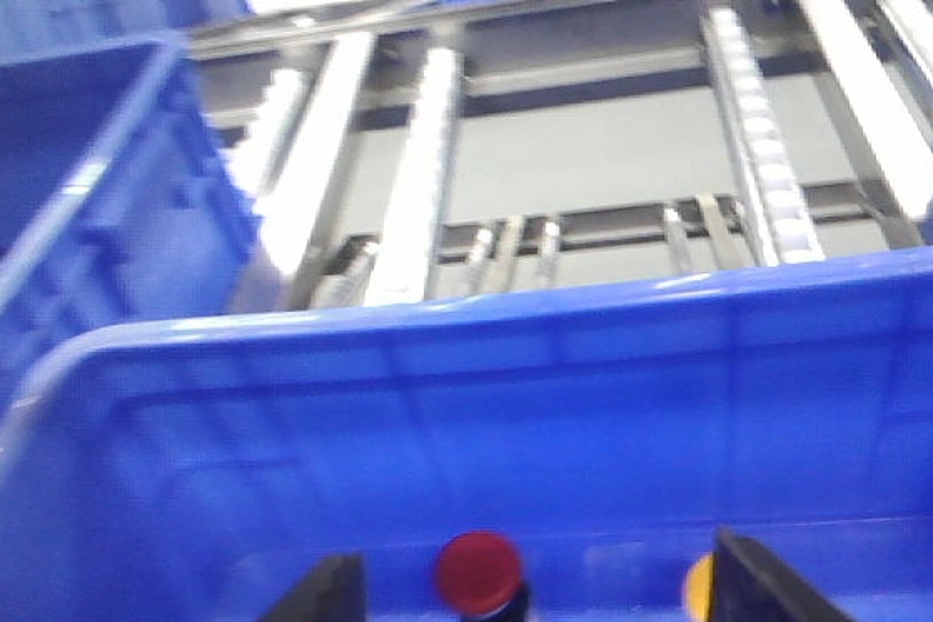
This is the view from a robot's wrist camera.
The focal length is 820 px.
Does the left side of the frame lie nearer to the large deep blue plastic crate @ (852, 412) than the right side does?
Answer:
no
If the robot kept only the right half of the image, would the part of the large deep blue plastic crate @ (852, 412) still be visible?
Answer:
yes
